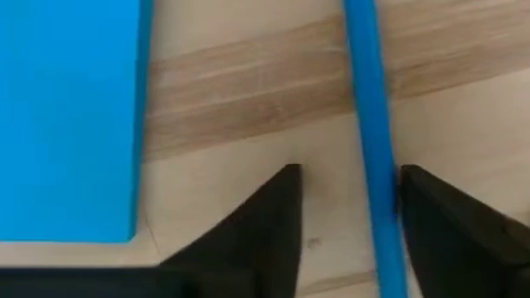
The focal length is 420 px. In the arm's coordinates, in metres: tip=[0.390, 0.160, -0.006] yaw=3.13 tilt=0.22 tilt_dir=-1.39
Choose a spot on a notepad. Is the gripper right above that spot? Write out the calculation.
Notepad: at (13, 68)
Going straight down, the gripper lands at: (349, 180)
Gap right in the picture ~ -0.080 m
Gap up in the picture ~ 0.029 m
Picture right, in the arm's axes = (cos(yaw), sin(yaw)) = (cos(3.13), sin(3.13)) = (-1.000, 0.012)
Picture up, in the arm's axes = (-sin(yaw), cos(yaw)) = (-0.012, -1.000)
Move = gap right * picture right + gap up * picture up = -0.080 * (-1.000, 0.012) + 0.029 * (-0.012, -1.000) = (0.080, -0.030) m
Target = tip + move = (0.390, 0.160) + (0.080, -0.030) = (0.470, 0.130) m
Distance to move = sqrt(0.080**2 + (-0.030)**2) = 0.085 m
Lined up (within 0.02 m)? 0.085 >= 0.02, so no
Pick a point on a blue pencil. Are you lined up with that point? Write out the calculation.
Blue pencil: at (370, 107)
Going straight down, the gripper lands at: (349, 180)
Gap right in the picture ~ 0.005 m
Gap up in the picture ~ 0.020 m
Picture right, in the arm's axes = (cos(yaw), sin(yaw)) = (cos(3.13), sin(3.13)) = (-1.000, 0.012)
Picture up, in the arm's axes = (-sin(yaw), cos(yaw)) = (-0.012, -1.000)
Move = gap right * picture right + gap up * picture up = 0.005 * (-1.000, 0.012) + 0.020 * (-0.012, -1.000) = (-0.005, -0.020) m
Target = tip + move = (0.390, 0.160) + (-0.005, -0.020) = (0.385, 0.140) m
Distance to move = sqrt((-0.005)**2 + (-0.020)**2) = 0.021 m
Lined up (within 0.02 m)? 0.021 >= 0.02, so no
